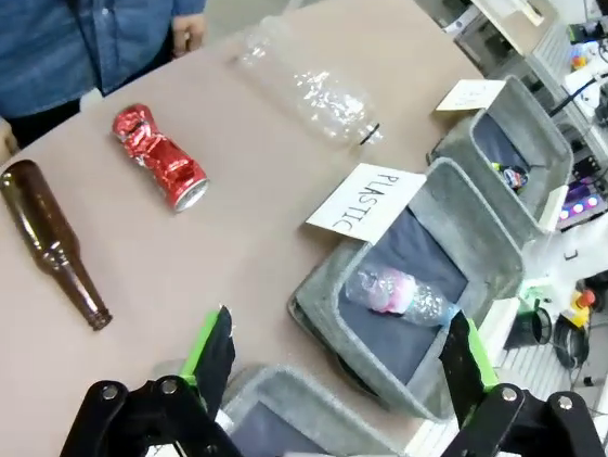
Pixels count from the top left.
Q1. Estimate the camera's range to the surface at (x=114, y=25). (Unit: m)
A1. 0.434 m

Q2. Estimate the camera's range to the surface at (x=293, y=99). (Unit: m)
A2. 0.549 m

Q3. Estimate the camera's range to the surface at (x=319, y=68). (Unit: m)
A3. 0.595 m

Q4. Estimate the camera's range to the surface at (x=268, y=276). (Unit: m)
A4. 0.460 m

Q5. Estimate the camera's range to the surface at (x=330, y=316). (Unit: m)
A5. 0.379 m

Q6. Estimate the camera's range to the surface at (x=379, y=376). (Unit: m)
A6. 0.380 m

